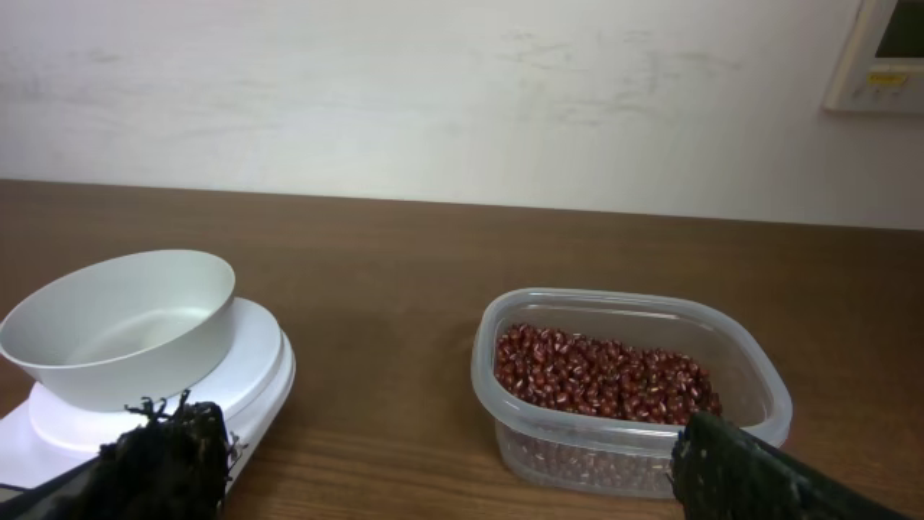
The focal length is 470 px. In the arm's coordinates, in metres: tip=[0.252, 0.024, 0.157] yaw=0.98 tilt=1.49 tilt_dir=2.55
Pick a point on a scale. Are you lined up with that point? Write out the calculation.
Scale: pixel (52, 434)
Going straight down, the gripper lands: below the image
Error right in the image ~ -0.224 m
Error up in the image ~ 0.110 m
Image right, in the arm's axes = (cos(yaw), sin(yaw)) = (cos(0.98), sin(0.98)) = (0.557, 0.830)
Image up, in the arm's axes = (-sin(yaw), cos(yaw)) = (-0.830, 0.557)
Move = error right * image right + error up * image up = -0.224 * (0.557, 0.830) + 0.110 * (-0.830, 0.557) = (-0.216, -0.125) m
Target = tip + move = (0.252, 0.024) + (-0.216, -0.125) = (0.036, -0.101) m
Length of the move = sqrt((-0.216)**2 + (-0.125)**2) = 0.250 m
Lined up (within 0.02 m)? 0.250 >= 0.02, so no
